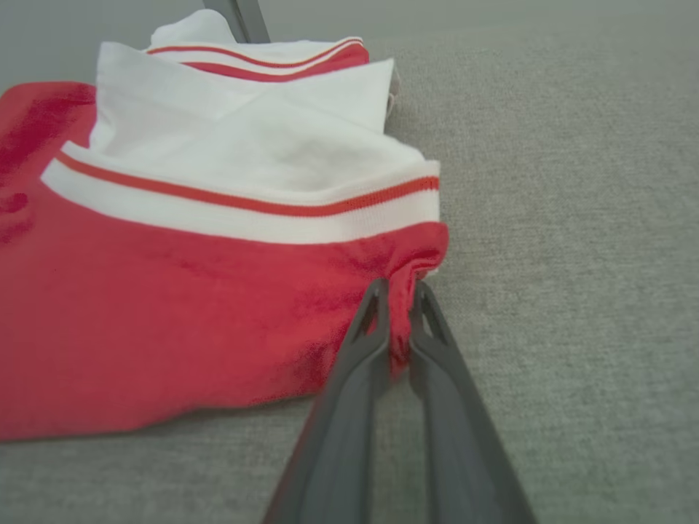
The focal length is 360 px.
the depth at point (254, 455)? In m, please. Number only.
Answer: 0.095
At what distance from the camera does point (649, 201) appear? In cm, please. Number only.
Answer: 12.0
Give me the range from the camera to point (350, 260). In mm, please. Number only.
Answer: 116
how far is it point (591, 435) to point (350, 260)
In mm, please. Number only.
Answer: 80
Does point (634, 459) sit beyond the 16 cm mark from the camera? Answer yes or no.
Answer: no
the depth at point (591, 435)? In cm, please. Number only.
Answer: 8.2
